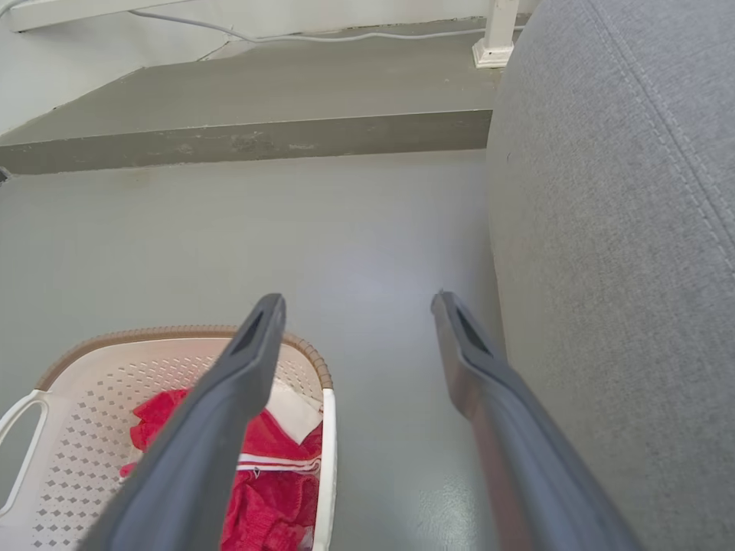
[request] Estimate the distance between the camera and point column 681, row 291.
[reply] Approx. 5.9 inches.
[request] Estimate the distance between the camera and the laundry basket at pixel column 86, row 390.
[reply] Approx. 13.9 inches.
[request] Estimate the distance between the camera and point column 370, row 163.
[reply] Approx. 25.3 inches.
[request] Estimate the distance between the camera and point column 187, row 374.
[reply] Approx. 15.7 inches.
